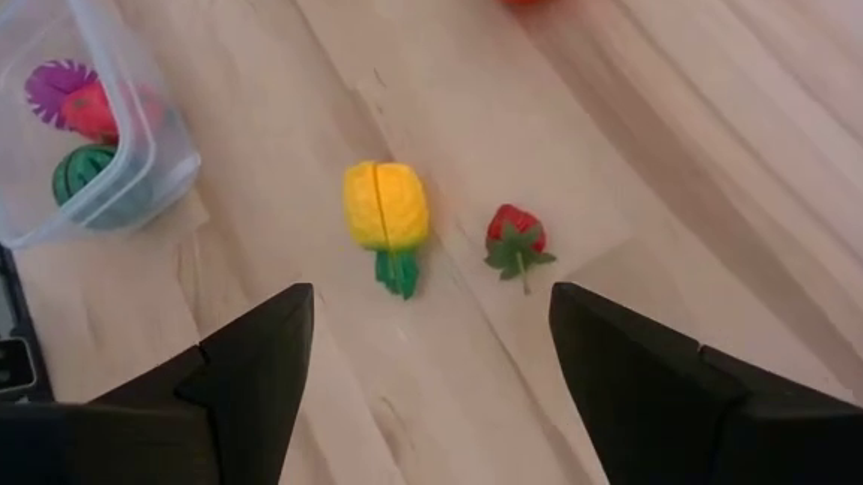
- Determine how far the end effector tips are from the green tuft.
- That's about 6.6 in.
